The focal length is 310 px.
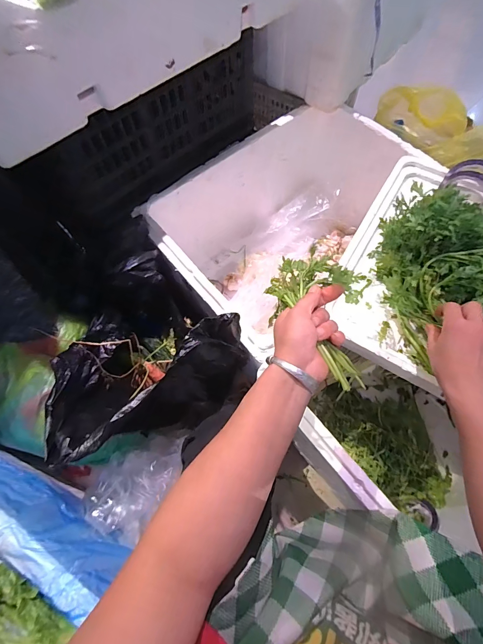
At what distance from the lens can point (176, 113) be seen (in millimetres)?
603

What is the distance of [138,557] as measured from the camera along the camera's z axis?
257 millimetres

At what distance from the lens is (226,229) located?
0.875 metres

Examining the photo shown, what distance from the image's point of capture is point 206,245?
0.853 m

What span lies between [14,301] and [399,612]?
2.228 feet

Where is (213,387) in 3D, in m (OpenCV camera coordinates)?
(-0.053, 0.124, 0.591)

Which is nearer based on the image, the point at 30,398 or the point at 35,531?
the point at 35,531

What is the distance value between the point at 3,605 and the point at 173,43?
2.640ft

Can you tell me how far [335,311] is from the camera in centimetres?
51.3

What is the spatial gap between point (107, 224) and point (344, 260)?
1.609 ft

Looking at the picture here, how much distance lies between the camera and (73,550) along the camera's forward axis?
0.456 metres

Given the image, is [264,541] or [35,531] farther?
[35,531]

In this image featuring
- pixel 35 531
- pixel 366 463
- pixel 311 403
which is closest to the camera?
pixel 35 531

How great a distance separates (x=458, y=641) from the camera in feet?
1.060

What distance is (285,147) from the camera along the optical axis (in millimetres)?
800

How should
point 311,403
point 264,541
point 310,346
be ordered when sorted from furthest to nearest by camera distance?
point 311,403, point 264,541, point 310,346

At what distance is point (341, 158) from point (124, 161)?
21.37 inches

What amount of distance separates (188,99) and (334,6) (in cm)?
30.8

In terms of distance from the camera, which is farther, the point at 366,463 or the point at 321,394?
the point at 321,394

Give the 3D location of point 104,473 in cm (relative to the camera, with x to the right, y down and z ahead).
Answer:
(-24.8, 27.5, 56.6)

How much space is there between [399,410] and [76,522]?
0.692 metres

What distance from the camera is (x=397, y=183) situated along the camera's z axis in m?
0.602

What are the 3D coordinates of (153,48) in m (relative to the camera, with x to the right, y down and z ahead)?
(-0.120, -0.372, 0.426)
